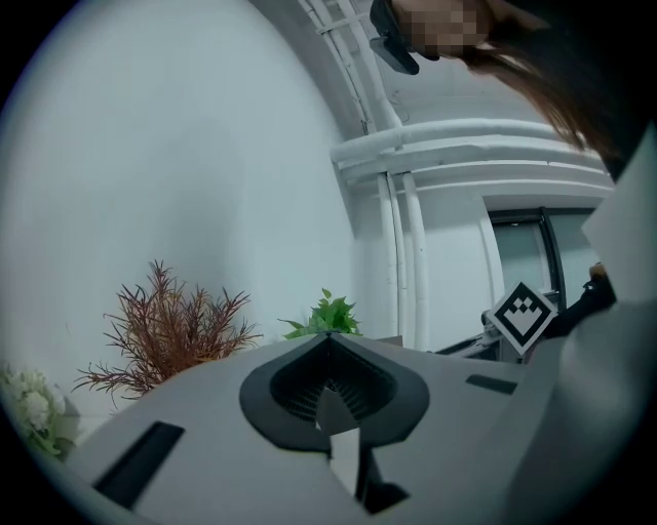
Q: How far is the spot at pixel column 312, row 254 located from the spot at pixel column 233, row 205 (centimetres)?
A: 40.0
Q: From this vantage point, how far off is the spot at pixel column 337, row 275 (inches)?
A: 36.5
